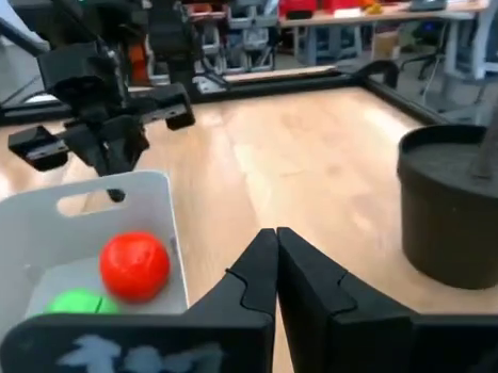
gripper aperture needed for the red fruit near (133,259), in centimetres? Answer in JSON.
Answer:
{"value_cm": 5.0}
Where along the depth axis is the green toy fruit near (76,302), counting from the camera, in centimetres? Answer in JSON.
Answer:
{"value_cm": 21.5}
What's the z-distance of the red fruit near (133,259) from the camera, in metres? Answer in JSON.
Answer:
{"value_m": 0.251}
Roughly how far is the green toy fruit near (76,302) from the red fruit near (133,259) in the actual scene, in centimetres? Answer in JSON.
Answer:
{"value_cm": 4.8}
